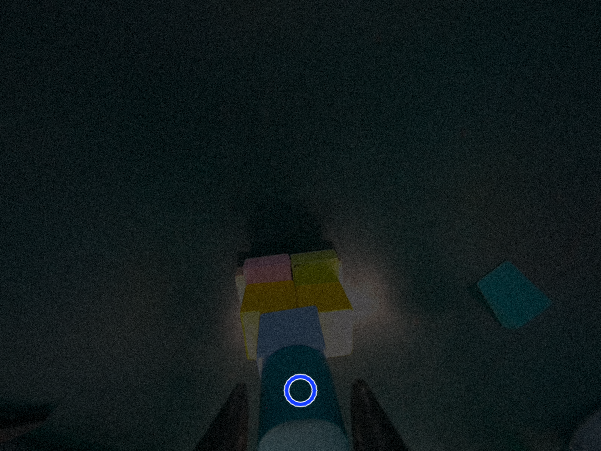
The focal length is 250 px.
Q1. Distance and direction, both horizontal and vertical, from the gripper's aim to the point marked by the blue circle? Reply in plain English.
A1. It needs 0.1 cm to the right and 0.8 cm up.

